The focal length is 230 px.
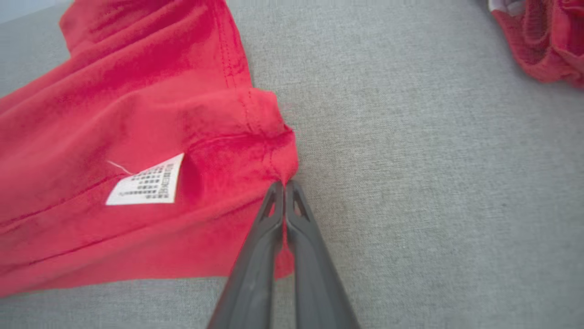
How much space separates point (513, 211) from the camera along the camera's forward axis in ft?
0.41

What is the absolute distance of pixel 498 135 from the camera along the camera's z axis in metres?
0.14

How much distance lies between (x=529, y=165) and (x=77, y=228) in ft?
0.95

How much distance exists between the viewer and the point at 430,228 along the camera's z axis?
128 millimetres

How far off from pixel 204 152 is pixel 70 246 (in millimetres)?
106

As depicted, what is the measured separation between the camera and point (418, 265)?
0.12m

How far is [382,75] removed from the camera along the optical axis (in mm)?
160

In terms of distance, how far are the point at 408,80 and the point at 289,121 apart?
90 millimetres

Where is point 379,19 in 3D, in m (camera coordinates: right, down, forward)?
(0.072, -0.134, 0.180)

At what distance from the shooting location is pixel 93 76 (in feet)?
0.59

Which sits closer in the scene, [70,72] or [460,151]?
[460,151]

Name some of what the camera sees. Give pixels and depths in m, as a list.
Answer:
- red hem (273, 151): 0.145 m

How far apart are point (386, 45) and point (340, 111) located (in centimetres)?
7.1

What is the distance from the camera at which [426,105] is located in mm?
149

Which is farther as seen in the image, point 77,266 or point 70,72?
point 70,72

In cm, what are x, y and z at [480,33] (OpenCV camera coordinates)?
(14.7, -11.6, 16.6)

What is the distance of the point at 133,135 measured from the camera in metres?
0.16

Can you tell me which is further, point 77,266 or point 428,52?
point 428,52
